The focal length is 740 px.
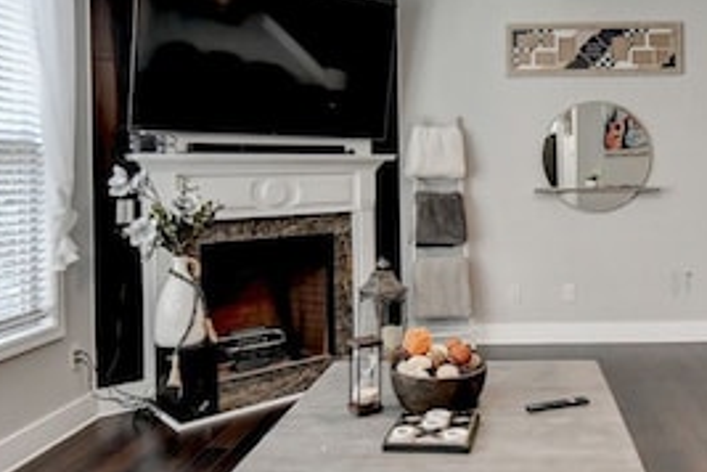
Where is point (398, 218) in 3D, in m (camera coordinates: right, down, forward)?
(0.35, -0.13, 5.24)

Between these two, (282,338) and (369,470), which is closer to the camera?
(369,470)

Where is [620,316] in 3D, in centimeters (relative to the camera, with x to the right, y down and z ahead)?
(190, 56, 506)

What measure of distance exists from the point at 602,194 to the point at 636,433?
2.08m

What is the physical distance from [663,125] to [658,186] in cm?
43

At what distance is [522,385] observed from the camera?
258cm

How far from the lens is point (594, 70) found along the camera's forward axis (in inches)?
194

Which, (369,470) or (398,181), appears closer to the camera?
(369,470)

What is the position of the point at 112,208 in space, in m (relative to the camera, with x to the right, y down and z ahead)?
(-1.19, -0.16, 4.02)

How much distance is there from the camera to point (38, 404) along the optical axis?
3.71 metres

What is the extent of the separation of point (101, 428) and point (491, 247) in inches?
105

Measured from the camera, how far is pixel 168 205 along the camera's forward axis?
400 centimetres

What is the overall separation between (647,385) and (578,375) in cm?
170

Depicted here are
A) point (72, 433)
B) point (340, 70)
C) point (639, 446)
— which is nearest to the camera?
point (639, 446)

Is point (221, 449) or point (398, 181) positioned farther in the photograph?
point (398, 181)

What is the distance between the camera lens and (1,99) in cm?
345

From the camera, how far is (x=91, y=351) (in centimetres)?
406

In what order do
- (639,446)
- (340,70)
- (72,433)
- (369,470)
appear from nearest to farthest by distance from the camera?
(369,470) < (639,446) < (72,433) < (340,70)

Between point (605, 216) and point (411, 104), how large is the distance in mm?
1588

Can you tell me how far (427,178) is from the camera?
514 cm

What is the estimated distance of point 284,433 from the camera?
227 centimetres

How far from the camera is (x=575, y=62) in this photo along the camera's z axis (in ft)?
16.3

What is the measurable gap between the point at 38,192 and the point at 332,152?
69.2 inches
